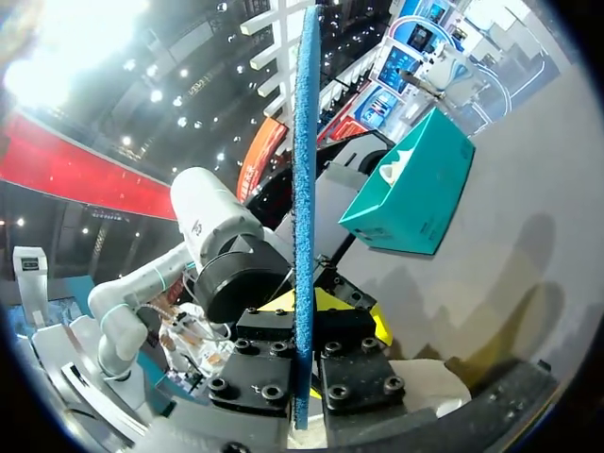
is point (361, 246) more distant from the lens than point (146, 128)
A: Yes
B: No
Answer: B
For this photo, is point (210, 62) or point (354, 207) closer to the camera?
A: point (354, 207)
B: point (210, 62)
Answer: A
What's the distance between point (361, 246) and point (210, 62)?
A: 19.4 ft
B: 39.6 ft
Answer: A
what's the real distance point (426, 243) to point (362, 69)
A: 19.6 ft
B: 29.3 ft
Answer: B
